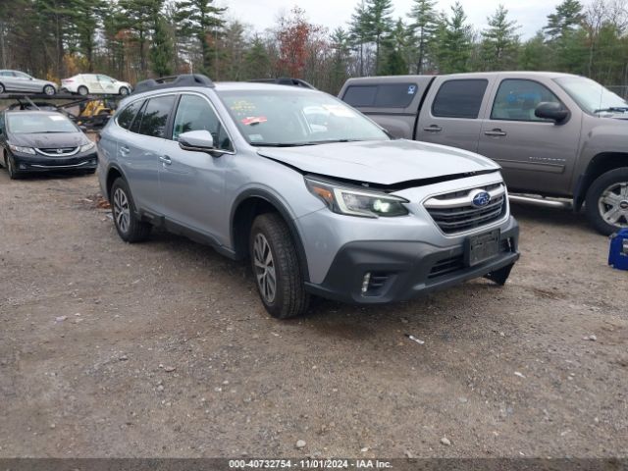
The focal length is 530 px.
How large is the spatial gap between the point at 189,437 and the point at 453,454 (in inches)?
50.3

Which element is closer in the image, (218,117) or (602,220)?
(218,117)

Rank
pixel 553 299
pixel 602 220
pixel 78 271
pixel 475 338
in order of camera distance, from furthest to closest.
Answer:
pixel 602 220 → pixel 78 271 → pixel 553 299 → pixel 475 338

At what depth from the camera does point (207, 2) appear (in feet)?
150

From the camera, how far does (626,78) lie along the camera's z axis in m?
34.9

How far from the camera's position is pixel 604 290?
4.48m

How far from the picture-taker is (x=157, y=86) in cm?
562

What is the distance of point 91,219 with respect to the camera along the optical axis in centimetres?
757

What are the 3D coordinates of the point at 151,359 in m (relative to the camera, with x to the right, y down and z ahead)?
(-1.05, 0.80, 3.38)

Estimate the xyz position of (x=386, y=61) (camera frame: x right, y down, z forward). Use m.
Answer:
(6.01, -14.52, 43.81)

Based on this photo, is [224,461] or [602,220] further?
[602,220]

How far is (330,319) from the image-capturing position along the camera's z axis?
389 cm

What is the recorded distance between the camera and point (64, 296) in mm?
4527

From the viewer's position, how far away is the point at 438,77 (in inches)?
307

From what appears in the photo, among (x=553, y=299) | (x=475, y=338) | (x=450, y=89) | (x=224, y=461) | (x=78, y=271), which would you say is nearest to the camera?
(x=224, y=461)

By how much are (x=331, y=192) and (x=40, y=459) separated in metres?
2.09

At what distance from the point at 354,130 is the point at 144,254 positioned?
106 inches

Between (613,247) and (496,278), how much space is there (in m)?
1.40

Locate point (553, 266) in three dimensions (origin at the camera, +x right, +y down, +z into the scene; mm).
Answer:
(2353, 303, 5152)

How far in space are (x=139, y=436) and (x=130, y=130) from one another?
160 inches

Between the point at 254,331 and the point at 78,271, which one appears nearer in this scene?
the point at 254,331

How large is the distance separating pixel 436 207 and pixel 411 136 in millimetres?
4677

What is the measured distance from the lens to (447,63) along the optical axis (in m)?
46.1
